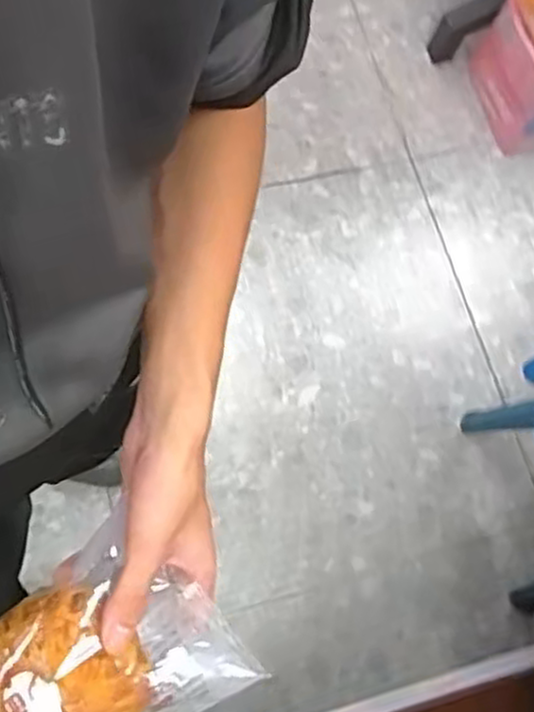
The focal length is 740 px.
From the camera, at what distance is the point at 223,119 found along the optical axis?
42.8 centimetres

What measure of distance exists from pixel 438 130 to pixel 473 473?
76.3cm

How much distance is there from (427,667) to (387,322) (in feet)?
2.095

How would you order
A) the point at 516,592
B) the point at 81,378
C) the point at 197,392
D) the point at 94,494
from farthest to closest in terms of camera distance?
1. the point at 516,592
2. the point at 94,494
3. the point at 197,392
4. the point at 81,378

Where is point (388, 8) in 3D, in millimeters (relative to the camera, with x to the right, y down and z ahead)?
(292, -841, 1775)

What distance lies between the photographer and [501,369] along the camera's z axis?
5.215 feet

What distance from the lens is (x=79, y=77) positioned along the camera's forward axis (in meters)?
0.237

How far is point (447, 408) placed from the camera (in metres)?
1.552

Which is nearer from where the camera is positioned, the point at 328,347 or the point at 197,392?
the point at 197,392

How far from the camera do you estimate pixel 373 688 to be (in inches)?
52.51

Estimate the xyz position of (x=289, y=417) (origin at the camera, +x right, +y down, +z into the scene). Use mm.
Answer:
(41, 117, 1480)

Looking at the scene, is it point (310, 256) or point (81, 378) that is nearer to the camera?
point (81, 378)

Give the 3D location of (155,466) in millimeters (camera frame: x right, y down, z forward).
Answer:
(-66, 64, 436)

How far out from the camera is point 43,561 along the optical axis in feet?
4.289

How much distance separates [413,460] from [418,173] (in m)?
0.644

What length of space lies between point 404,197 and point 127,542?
4.362 feet

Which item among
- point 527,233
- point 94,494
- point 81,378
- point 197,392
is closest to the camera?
point 81,378

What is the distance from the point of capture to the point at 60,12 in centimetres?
21.7

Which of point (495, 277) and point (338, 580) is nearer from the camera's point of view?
point (338, 580)

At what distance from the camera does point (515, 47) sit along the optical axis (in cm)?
155.7

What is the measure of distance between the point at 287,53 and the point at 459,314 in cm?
126.1

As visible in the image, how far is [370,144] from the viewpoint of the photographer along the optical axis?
1666 millimetres

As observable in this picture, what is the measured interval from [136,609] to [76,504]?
984 millimetres
